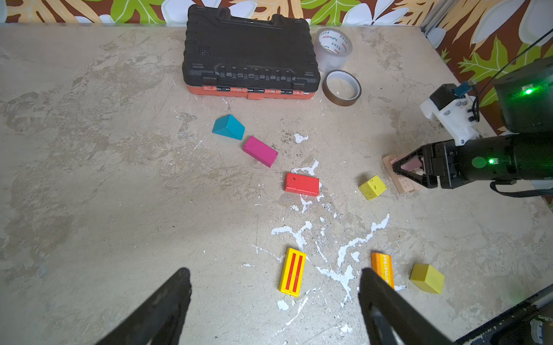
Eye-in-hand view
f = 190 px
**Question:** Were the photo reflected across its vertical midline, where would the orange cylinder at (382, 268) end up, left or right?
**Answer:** Left

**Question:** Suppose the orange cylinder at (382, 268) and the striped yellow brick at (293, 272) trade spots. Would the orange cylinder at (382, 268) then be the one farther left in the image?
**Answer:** Yes

